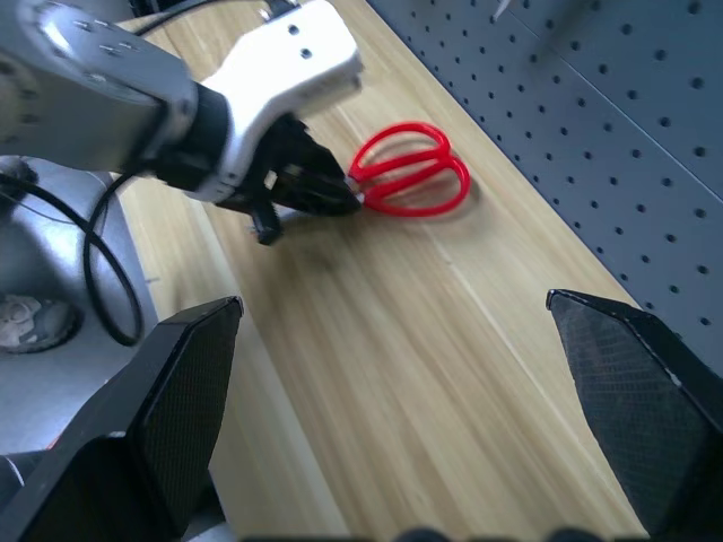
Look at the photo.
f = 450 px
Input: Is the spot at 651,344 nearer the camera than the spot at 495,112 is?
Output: yes
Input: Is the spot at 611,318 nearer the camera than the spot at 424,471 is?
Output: yes
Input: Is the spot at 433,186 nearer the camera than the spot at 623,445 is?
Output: no
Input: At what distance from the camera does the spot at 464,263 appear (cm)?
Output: 31.6
